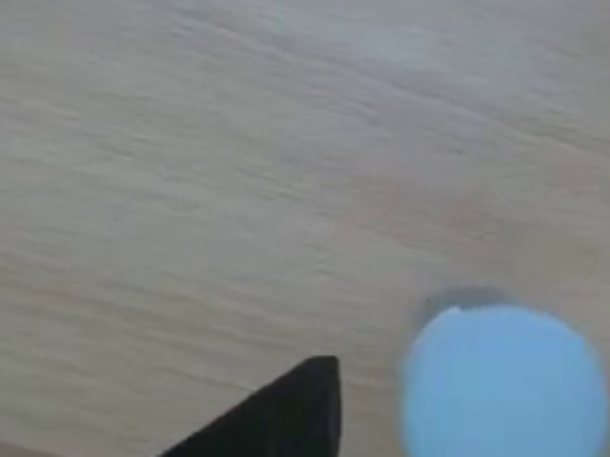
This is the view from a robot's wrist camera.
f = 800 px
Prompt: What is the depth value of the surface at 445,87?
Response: around 6.3 inches

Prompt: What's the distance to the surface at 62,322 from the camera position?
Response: around 6.8 inches

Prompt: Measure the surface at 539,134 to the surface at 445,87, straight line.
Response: around 0.8 inches

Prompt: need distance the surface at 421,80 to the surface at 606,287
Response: around 2.2 inches

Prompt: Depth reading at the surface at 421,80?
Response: around 6.3 inches

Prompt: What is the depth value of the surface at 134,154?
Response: around 6.7 inches

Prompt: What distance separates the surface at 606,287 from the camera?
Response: around 6.1 inches

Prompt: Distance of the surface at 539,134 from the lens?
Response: around 6.2 inches

